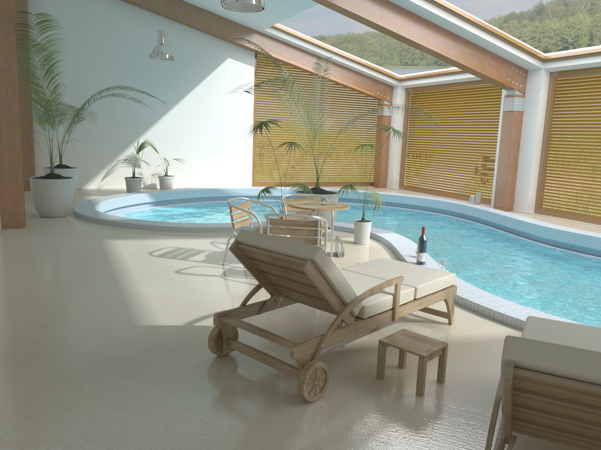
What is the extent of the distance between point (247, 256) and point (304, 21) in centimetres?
1957

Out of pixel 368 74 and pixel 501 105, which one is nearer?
pixel 501 105

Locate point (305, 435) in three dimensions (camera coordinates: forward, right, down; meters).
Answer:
(2.59, 0.02, 1.05)

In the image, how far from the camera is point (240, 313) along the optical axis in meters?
3.46

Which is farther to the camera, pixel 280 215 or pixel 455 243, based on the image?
pixel 455 243

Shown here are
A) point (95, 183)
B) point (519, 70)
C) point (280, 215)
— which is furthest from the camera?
point (95, 183)

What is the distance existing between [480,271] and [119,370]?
531 cm

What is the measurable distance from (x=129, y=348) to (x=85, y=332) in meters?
0.48

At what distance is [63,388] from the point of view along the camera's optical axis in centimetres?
296

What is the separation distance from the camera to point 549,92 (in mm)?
10962

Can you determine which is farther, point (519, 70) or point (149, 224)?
point (519, 70)

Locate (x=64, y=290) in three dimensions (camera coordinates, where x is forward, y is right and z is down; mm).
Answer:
(4742, -2152, 602)

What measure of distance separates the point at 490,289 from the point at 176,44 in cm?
1023

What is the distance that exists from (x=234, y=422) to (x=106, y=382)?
2.89 ft

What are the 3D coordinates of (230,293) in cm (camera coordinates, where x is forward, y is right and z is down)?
(486, -65, 64)

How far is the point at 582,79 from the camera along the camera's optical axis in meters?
10.6

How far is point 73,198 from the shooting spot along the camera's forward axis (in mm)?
10925

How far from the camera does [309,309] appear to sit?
14.7 ft

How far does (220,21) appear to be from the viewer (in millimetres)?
13155

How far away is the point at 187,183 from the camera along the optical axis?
13807 millimetres

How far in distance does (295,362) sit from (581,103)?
978 centimetres

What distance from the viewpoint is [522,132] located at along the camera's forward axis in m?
11.4

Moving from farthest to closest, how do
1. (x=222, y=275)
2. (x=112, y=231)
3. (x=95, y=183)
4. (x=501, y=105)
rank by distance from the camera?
(x=95, y=183)
(x=501, y=105)
(x=112, y=231)
(x=222, y=275)
